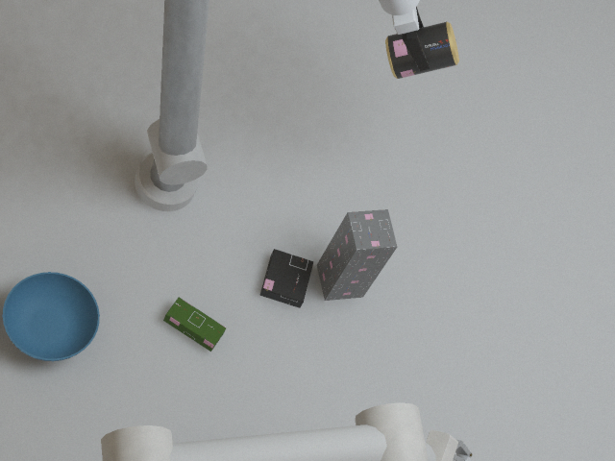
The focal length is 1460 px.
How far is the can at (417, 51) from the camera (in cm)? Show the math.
Physical size: about 11.4 cm
Opposite edges: (388, 58), (456, 42)
Size in the image = sqrt((456 - 388)^2 + (58 - 42)^2) = 70 px
Depth = focal length * physical size / size in the image = 1460 * 11.4 / 70 = 237.8 cm
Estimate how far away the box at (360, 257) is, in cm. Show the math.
Physical size: about 10.0 cm
Opposite edges: (331, 240), (381, 269)
Size in the image = sqrt((381 - 331)^2 + (269 - 240)^2) = 58 px
Depth = focal length * physical size / size in the image = 1460 * 10.0 / 58 = 251.7 cm
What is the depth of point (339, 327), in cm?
259.0
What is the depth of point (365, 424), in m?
2.044
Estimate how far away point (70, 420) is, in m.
2.394
